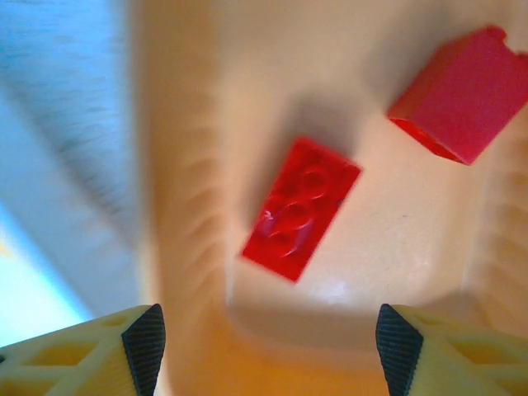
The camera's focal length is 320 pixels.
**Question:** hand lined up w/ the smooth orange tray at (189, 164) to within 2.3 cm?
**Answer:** No

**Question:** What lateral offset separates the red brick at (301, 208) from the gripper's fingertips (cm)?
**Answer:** Maybe 1.5 cm right.

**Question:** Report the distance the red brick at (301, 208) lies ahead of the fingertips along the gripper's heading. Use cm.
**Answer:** The red brick at (301, 208) is 6.2 cm ahead.

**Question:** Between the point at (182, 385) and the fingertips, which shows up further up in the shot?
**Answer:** The fingertips are further up in the shot.

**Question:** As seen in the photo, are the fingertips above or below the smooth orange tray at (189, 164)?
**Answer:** The fingertips appear below the smooth orange tray at (189, 164) in the photo.

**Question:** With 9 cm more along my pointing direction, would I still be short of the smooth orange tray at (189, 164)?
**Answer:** No

